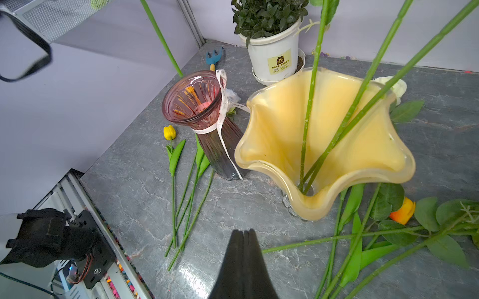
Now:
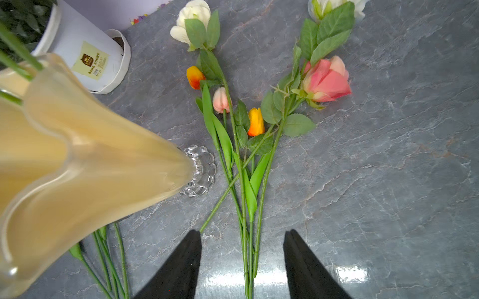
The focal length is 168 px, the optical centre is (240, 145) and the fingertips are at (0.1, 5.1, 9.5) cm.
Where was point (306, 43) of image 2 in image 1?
out of view
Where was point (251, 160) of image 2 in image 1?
[374, 236]
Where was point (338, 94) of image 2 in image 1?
out of view
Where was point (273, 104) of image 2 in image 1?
[433, 211]
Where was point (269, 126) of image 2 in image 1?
[415, 225]
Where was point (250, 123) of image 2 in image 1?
[399, 208]
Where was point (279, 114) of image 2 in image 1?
[436, 226]
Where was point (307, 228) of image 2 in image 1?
out of view
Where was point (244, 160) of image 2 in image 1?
[366, 229]
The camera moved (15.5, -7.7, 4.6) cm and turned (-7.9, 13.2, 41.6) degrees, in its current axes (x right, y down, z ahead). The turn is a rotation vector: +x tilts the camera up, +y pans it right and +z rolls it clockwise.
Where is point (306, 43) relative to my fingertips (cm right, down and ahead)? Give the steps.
Match in image 1: out of view, so can't triangulate
Depth: about 23.9 cm
Right of the camera: about 9.4 cm
Down from the camera: about -13.5 cm
From the fingertips = (right, down, depth) - fingertips = (9.4, -13.5, 23.9) - (0.1, 5.1, 9.5) = (9.3, -18.6, 14.4) cm
Between the fingers? no
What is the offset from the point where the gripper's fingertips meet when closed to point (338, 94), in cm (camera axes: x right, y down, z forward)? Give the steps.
Match in image 1: out of view, so can't triangulate
Depth: about 22.6 cm
Right of the camera: about 13.1 cm
Down from the camera: about -6.3 cm
From the fingertips = (right, down, depth) - fingertips = (13.1, -6.3, 22.6) - (0.1, 5.1, 9.5) = (13.0, -11.4, 13.1) cm
Between the fingers? no
